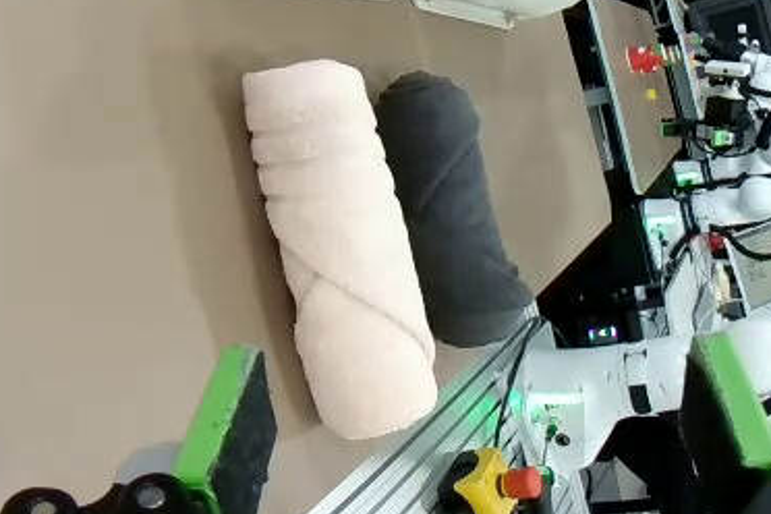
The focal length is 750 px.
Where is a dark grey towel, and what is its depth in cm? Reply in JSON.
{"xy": [475, 295], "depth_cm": 54.0}
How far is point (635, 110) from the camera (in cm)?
215.0
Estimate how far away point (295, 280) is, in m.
0.408
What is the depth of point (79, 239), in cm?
30.7
